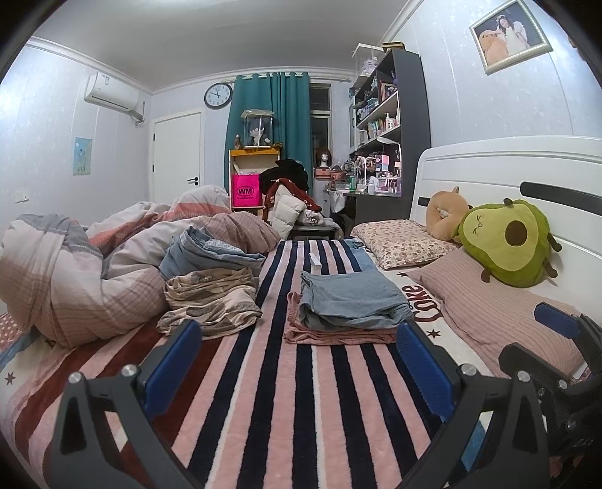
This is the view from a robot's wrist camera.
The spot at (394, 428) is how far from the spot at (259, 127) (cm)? I'd say 295.1 cm.
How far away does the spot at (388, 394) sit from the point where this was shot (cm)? 32.4 cm or so.
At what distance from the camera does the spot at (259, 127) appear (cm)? Looks like 249.8 cm.
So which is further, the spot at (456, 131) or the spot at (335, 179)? Looks like the spot at (335, 179).
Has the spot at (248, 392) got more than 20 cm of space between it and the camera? Yes
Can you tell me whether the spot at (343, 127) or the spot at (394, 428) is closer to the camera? the spot at (394, 428)
